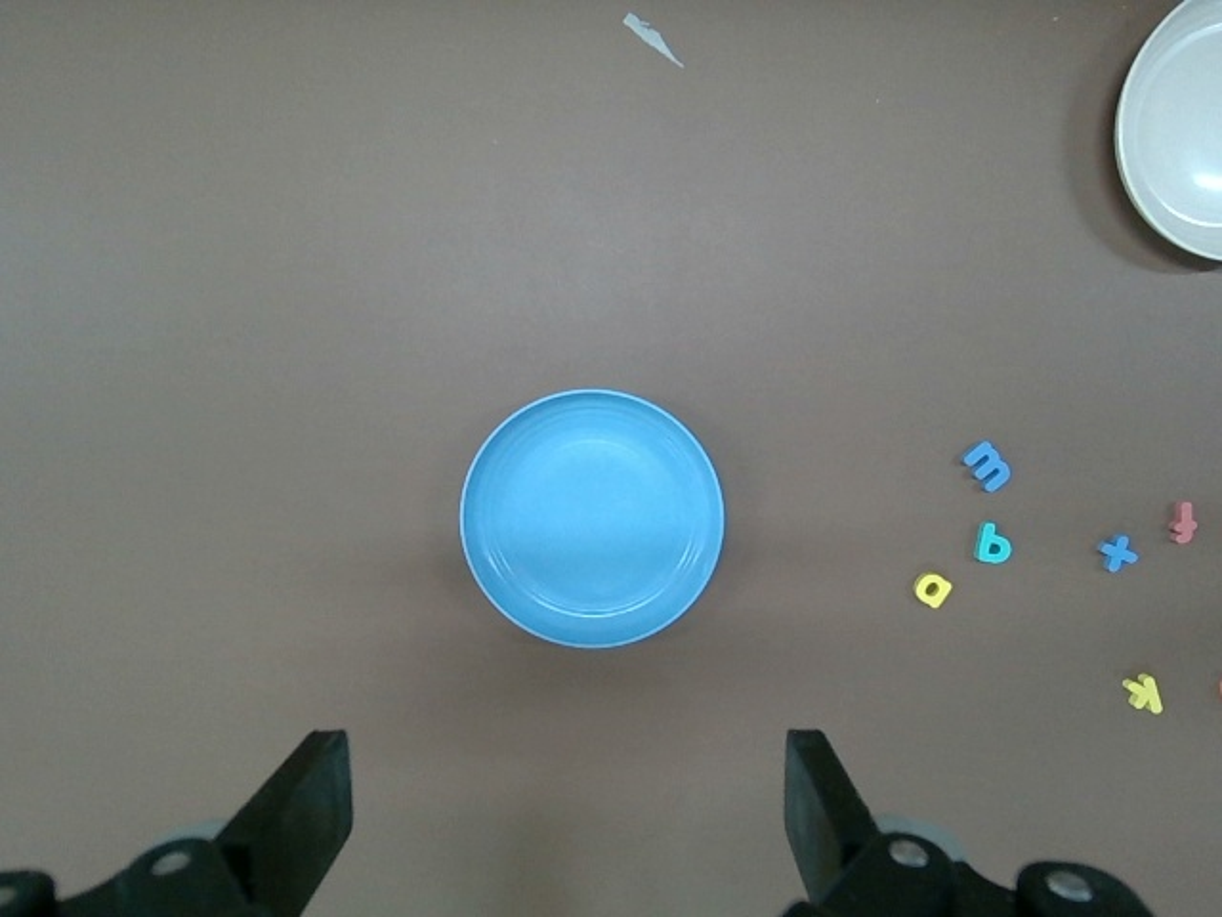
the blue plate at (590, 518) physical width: 197 millimetres
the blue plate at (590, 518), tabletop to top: 22 millimetres
